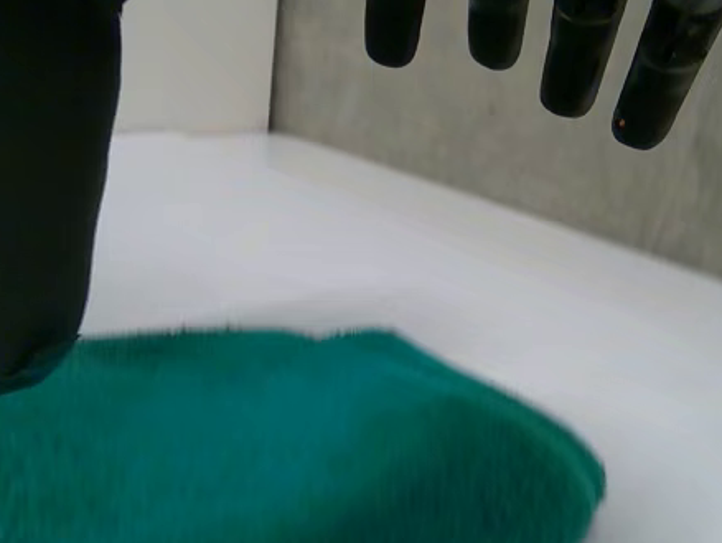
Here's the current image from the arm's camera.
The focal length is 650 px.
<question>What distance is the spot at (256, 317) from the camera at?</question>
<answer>0.39 metres</answer>
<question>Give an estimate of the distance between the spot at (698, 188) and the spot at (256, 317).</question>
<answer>0.45 metres</answer>
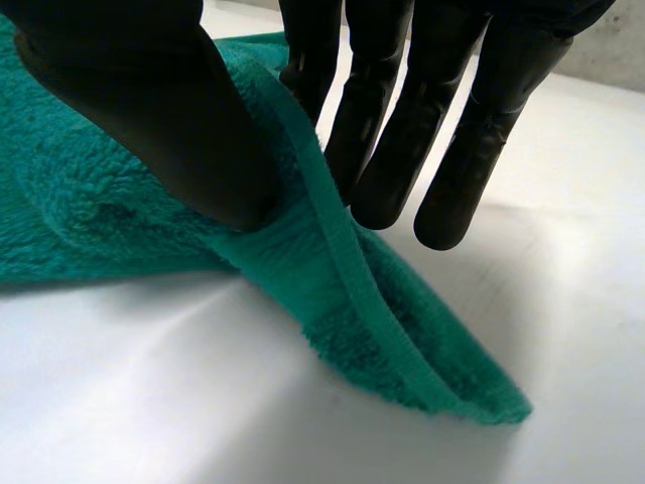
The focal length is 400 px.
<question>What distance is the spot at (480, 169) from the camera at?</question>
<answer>0.12 metres</answer>
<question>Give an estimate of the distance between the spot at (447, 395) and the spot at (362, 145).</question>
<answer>0.08 metres</answer>
